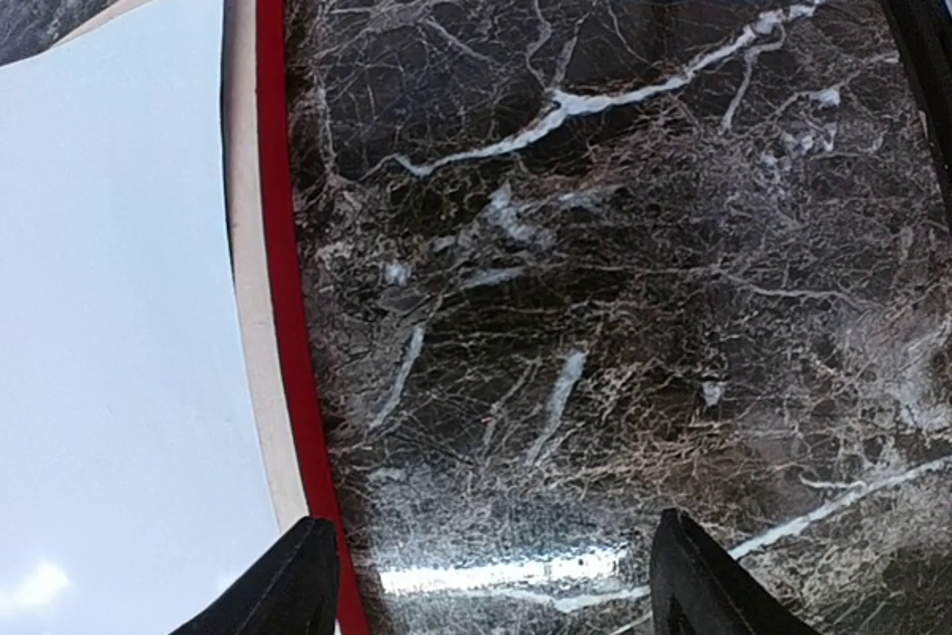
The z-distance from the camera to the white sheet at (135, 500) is 21.2 cm.
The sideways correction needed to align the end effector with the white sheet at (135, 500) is 17.7 cm to the left.
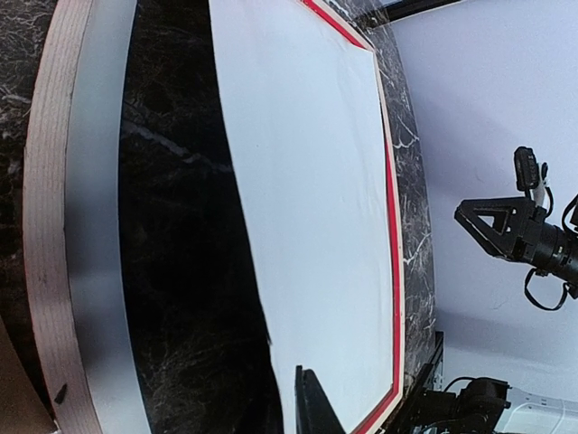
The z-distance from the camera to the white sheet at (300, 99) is 22.6 cm.
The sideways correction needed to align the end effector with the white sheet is 1.1 cm to the right.
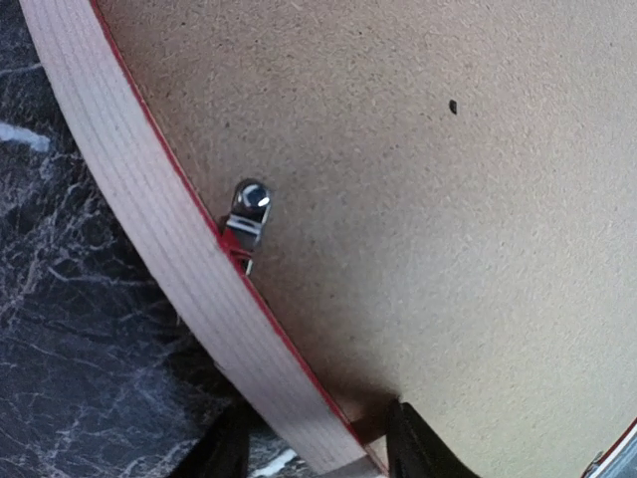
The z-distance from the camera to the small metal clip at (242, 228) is 8.3 cm.
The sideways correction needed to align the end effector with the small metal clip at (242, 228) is 1.9 cm to the left.
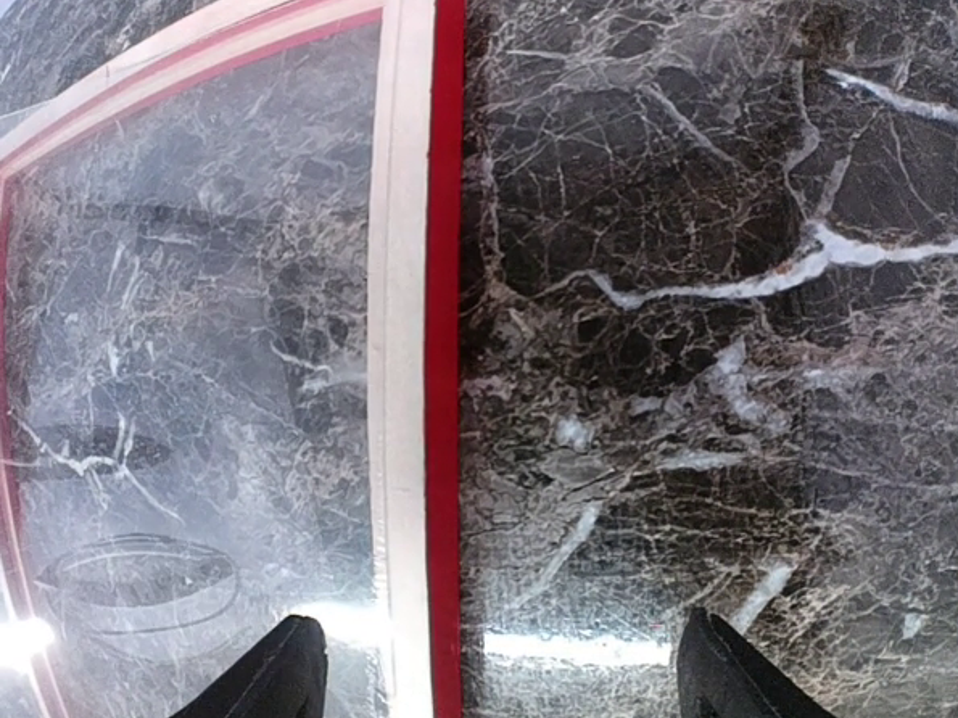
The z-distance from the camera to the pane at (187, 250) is 18.0 cm.
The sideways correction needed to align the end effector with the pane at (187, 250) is 11.7 cm to the left.
